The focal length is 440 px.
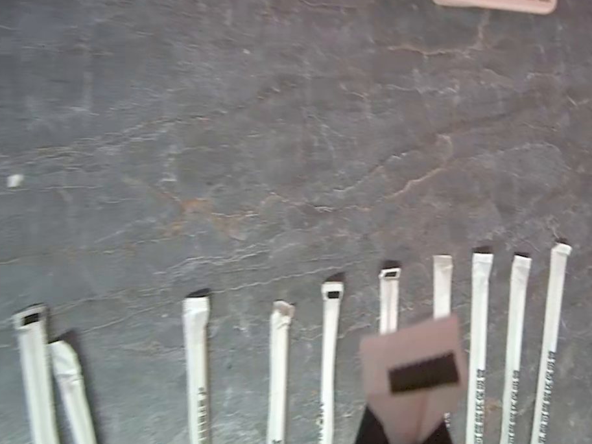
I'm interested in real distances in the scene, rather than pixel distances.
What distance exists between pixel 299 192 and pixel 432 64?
0.450 feet

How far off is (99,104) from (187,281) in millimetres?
116

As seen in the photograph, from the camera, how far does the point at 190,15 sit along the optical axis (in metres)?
0.304

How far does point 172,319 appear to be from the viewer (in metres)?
0.312

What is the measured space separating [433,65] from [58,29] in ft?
0.803

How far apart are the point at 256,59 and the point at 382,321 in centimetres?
19.3

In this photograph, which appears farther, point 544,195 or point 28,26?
point 544,195

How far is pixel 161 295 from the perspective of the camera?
1.020ft

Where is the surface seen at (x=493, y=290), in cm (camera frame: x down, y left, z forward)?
(5.1, -15.6, 32.6)

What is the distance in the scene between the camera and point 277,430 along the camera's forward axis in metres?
0.317

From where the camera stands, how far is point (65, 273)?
0.307 metres

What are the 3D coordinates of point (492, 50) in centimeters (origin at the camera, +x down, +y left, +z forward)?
(-13.0, -15.8, 31.7)

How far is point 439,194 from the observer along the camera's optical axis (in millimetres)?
320

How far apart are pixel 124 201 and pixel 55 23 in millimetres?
108

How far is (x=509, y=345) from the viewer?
328 millimetres

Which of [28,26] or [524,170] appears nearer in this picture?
[28,26]

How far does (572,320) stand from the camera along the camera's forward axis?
332mm

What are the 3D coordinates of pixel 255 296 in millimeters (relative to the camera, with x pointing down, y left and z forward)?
(45, 23, 315)

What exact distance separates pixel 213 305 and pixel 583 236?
0.295m

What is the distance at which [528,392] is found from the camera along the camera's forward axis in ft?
1.088
